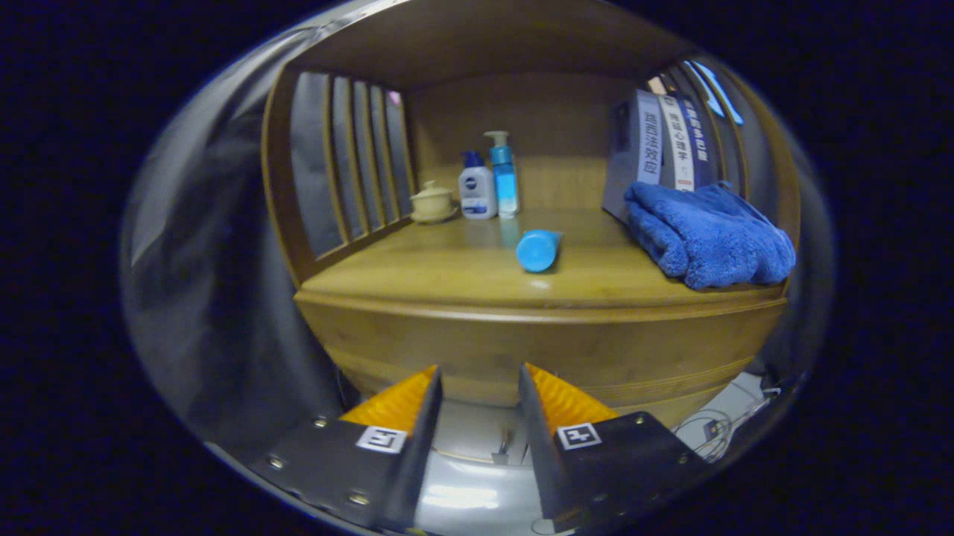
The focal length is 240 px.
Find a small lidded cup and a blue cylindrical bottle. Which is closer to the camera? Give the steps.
Small lidded cup: pixel (434, 202), depth ≈ 39.6 cm
Blue cylindrical bottle: pixel (537, 251), depth ≈ 18.5 cm
Depths: 18.5 < 39.6
Closer: blue cylindrical bottle
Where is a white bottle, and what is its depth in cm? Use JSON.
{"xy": [477, 191], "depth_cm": 38.2}
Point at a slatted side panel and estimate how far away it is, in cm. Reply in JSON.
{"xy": [349, 159], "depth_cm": 28.7}
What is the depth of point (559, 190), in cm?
43.5
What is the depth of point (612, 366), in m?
0.160
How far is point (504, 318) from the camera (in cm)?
15.7
